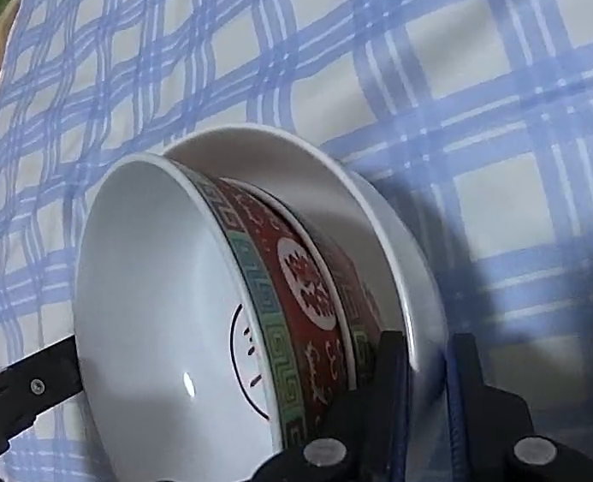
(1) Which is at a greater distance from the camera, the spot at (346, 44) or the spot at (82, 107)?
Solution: The spot at (82, 107).
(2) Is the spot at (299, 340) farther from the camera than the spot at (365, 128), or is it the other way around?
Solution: The spot at (365, 128).
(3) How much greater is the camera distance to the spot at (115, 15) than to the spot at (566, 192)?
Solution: 7.2 inches.
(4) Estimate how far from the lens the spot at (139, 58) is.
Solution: 11.4 inches.
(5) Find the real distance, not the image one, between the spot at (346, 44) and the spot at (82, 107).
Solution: 8.3 inches.
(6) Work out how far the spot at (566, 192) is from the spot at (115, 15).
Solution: 12.1 inches.
